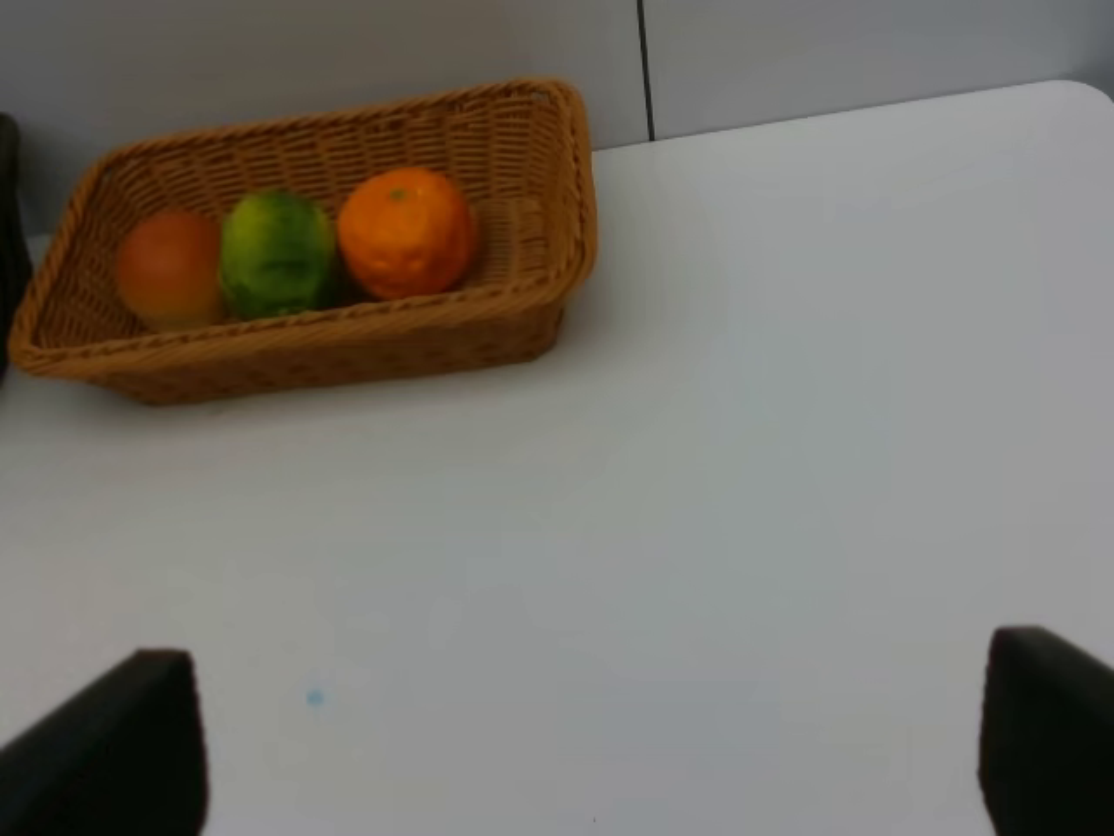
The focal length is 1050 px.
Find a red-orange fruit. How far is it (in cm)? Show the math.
Position in the image: (167, 265)
Edge pixels: (115, 269), (218, 267)
Span in the image = sqrt((218 - 115)^2 + (269 - 267)^2) = 103 px
Real span: about 5.5 cm
Depth = focal length * real span / span in the image = 1050 * 5.5 / 103 = 56.1 cm
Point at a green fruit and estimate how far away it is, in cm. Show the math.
Position in the image: (275, 253)
Edge pixels: (220, 255), (336, 255)
Span in the image = 336 - 220 = 116 px
Real span: about 5.7 cm
Depth = focal length * real span / span in the image = 1050 * 5.7 / 116 = 51.6 cm
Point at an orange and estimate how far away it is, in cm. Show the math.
Position in the image: (404, 232)
Edge pixels: (342, 250), (474, 217)
Span in the image = sqrt((474 - 342)^2 + (250 - 217)^2) = 136 px
Real span: about 7.2 cm
Depth = focal length * real span / span in the image = 1050 * 7.2 / 136 = 55.6 cm
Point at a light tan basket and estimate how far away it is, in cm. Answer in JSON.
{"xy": [350, 340], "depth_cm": 49.1}
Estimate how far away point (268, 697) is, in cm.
43.4
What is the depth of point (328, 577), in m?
0.471
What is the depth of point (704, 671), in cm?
41.0
